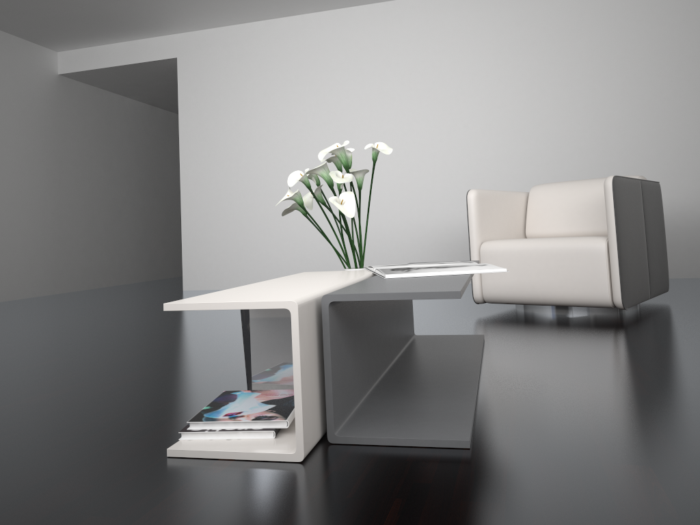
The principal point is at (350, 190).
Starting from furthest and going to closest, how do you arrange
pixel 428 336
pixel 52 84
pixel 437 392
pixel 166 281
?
pixel 166 281
pixel 52 84
pixel 428 336
pixel 437 392

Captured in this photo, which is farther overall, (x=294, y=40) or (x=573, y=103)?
(x=294, y=40)

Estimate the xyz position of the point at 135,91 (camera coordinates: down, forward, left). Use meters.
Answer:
(-1.17, 7.09, 2.53)

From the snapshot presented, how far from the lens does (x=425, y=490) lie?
3.36 ft

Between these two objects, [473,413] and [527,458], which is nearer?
[527,458]

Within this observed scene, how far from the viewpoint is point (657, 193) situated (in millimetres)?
3296

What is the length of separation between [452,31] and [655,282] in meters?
2.85

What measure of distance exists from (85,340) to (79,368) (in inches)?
29.6

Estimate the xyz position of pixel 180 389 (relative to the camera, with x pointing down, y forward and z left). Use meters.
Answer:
(0.60, 1.83, 0.52)

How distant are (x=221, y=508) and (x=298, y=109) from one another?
4699 millimetres

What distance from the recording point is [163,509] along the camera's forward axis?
100cm

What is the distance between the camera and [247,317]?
164cm

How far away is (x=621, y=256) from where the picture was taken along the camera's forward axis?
2724 mm

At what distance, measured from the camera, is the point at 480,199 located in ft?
10.6

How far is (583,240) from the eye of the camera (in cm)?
282

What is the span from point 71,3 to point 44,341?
326cm

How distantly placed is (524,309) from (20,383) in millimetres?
2334

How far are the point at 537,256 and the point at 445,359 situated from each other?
3.80 feet

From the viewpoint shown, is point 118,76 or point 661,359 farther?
point 118,76

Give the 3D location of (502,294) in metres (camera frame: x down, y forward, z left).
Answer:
(0.53, 3.06, -0.78)

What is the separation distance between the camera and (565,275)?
112 inches

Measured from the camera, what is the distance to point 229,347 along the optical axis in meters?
2.51

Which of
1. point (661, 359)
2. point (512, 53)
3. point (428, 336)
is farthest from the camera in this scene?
point (512, 53)
